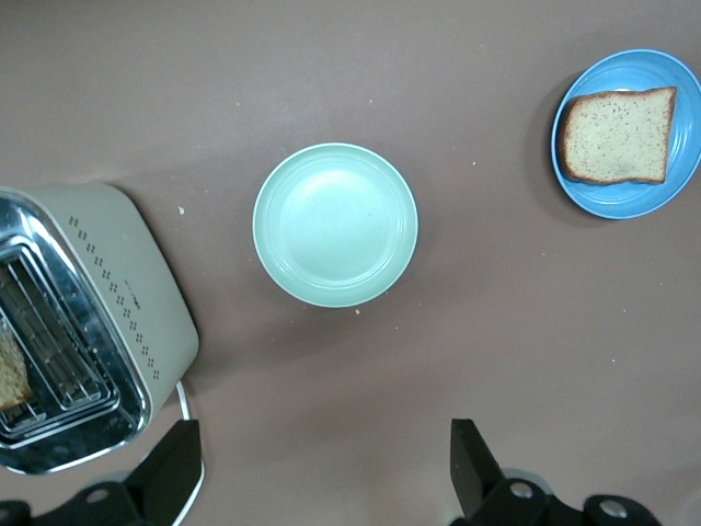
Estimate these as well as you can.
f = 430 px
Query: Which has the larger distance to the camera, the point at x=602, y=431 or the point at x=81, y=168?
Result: The point at x=602, y=431 is further.
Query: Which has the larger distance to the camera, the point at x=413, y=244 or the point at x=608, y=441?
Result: The point at x=608, y=441 is further.
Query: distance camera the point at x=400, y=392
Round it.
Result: It's 59 centimeters away.
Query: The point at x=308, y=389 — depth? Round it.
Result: Approximately 58 centimeters.
